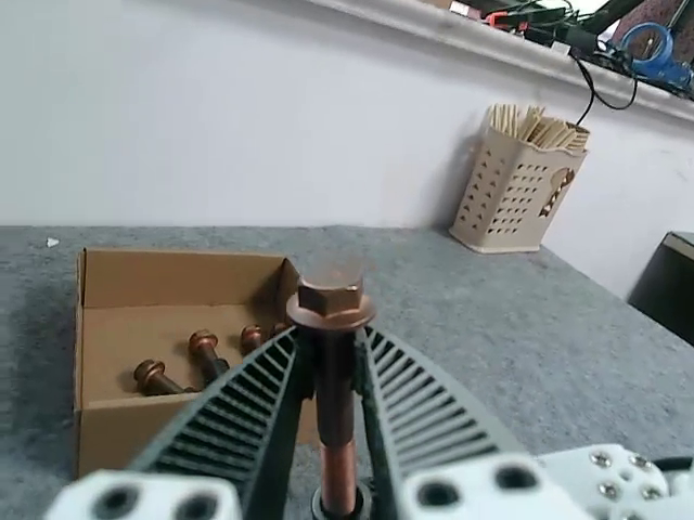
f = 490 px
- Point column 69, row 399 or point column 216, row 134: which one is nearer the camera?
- Point column 69, row 399, it seems.
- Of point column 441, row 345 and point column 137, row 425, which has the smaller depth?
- Point column 137, row 425 is closest.
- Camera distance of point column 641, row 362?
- It's 56.2 cm away.
